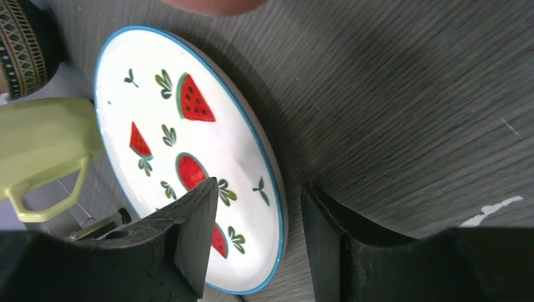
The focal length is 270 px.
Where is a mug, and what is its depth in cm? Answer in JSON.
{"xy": [50, 141], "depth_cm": 24.2}
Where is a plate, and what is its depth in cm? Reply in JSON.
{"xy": [182, 131], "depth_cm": 19.2}
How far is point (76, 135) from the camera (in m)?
0.258
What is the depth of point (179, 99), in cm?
17.7
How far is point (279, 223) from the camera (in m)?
0.156
